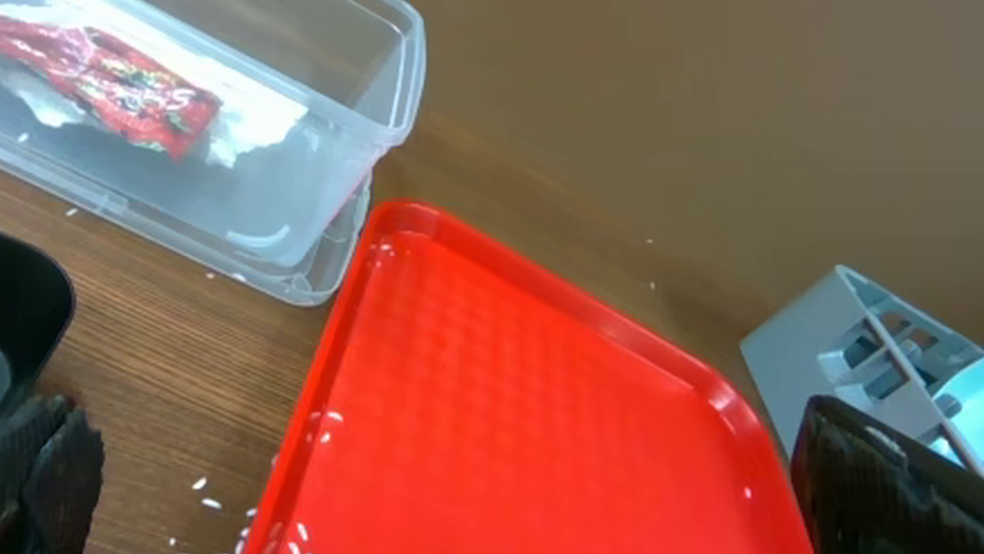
How far ahead of the fingertips is the small crumpled red snack wrapper near (88,79), measured along the gripper's pointing direction? A rough figure will do.
Answer:
0.24 m
Give the horizontal offset in the image from the fingertips to the small crumpled red snack wrapper near (88,79). A rough figure will do.
Answer:
0.16 m to the left
